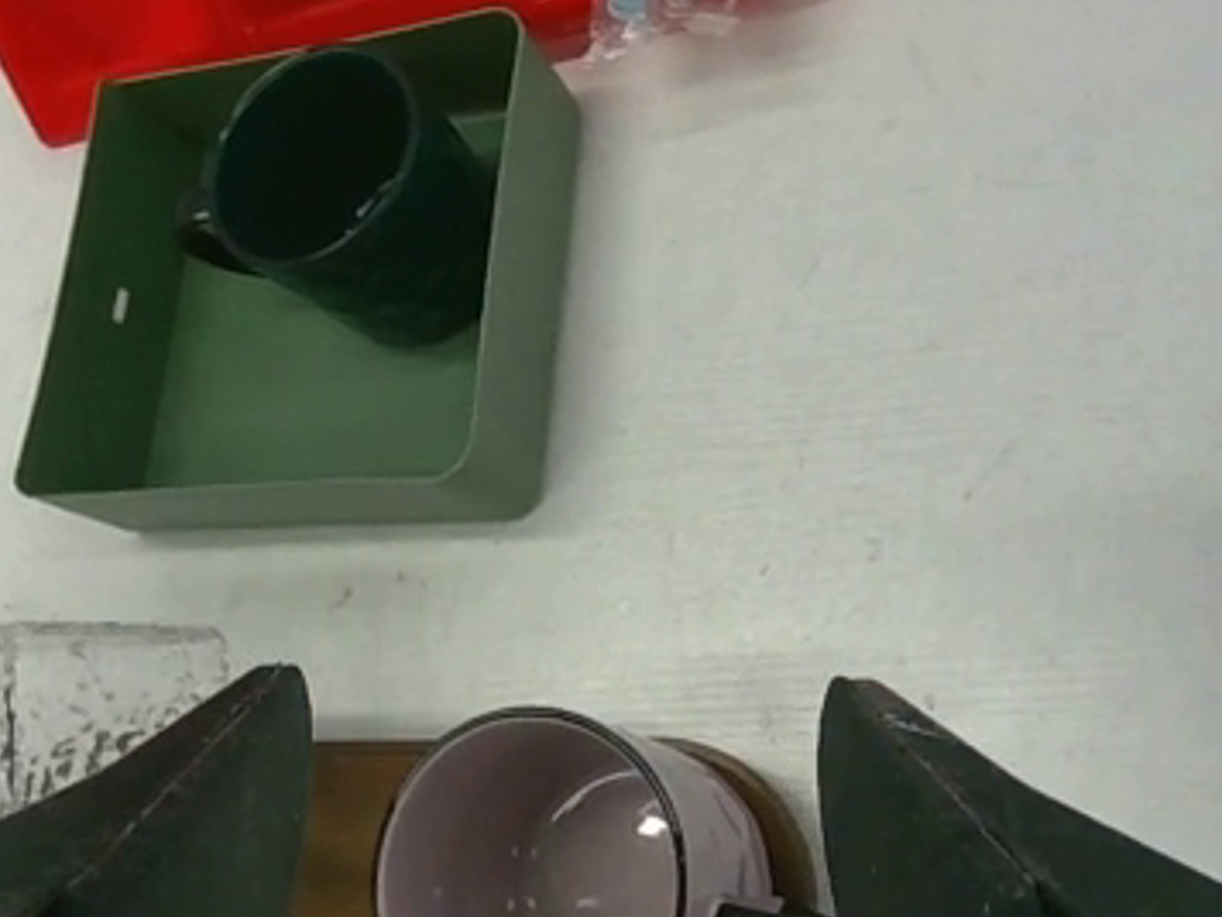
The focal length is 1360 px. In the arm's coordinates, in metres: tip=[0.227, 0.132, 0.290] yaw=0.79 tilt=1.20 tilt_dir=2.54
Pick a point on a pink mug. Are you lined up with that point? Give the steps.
Pink mug: pixel (571, 874)
Spot straight below the gripper: (974, 858)
Error right in the picture ~ -0.119 m
Error up in the picture ~ -0.004 m
Picture right, in the arm's axes = (cos(yaw), sin(yaw)) = (cos(0.79), sin(0.79)) = (0.704, 0.710)
Picture up, in the arm's axes = (-sin(yaw), cos(yaw)) = (-0.710, 0.704)
Move = error right * picture right + error up * picture up = -0.119 * (0.704, 0.710) + (-0.004) * (-0.710, 0.704) = (-0.081, -0.087) m
New position = tip + move = (0.227, 0.132) + (-0.081, -0.087) = (0.146, 0.045) m
Distance to move = sqrt((-0.081)**2 + (-0.087)**2) = 0.119 m
Lined up (within 0.02 m)? 0.119 >= 0.02, so no
